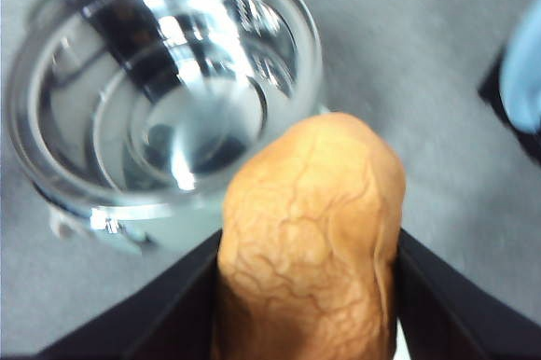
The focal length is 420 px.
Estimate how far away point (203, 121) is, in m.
0.411
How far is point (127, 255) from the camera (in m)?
0.394
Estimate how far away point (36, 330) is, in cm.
36.9
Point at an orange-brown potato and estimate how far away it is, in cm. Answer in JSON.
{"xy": [313, 203], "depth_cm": 9.8}
